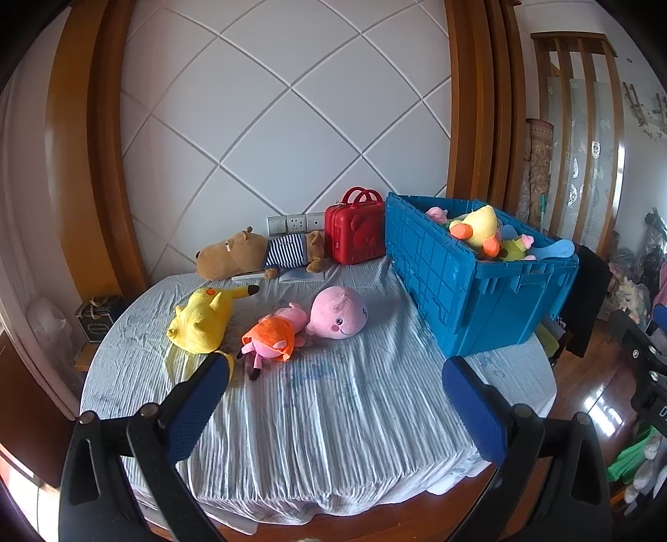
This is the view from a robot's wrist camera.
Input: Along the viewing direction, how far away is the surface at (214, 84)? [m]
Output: 0.714 meters
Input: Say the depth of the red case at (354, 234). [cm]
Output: 95.7 centimeters
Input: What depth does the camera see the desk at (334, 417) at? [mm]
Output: 474 millimeters
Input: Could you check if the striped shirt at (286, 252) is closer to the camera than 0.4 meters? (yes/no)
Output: no
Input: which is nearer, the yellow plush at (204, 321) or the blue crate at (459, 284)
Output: the blue crate
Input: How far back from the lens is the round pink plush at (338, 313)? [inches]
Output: 24.7 inches
